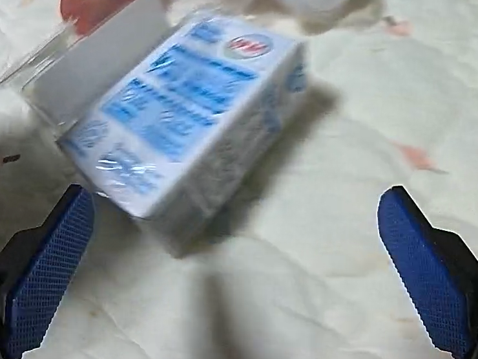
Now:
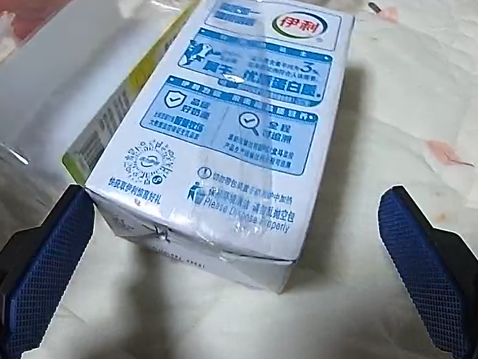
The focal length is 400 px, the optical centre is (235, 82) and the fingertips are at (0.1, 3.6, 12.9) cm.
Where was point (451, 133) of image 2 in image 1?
[429, 141]
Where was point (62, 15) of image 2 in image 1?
[112, 22]
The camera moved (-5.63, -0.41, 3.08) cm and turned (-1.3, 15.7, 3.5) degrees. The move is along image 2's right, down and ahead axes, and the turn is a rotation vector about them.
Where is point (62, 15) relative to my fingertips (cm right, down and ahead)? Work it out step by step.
In image 1: (112, 22)
Lens distortion: large, but it mostly cancels out here
Without the rotation = (112, 22) rotated by (1.3, -15.7, -3.5) degrees = (-28, 16)
Shift in x = -28 - 62 = -90 px
Pixels from centre = -28 - 235 = -263 px
Depth = (focal length * move right - pixels from centre * move ahead) / shift = (400 * (-5.63) - (-263) * 3.08) / (-90) = (-2252 - (-810.04)) / (-90) = -1441.96 / (-90) = 16.0 cm
Right of the camera ≈ -7.5 cm
Down from the camera ≈ -2.9 cm
From the fingertips = (right, down, depth) - fingertips = (-7.5, -2.9, 16.0) - (0.1, 3.6, 12.9) = (-7.6, -6.5, 3.1) cm
Between the fingers? no
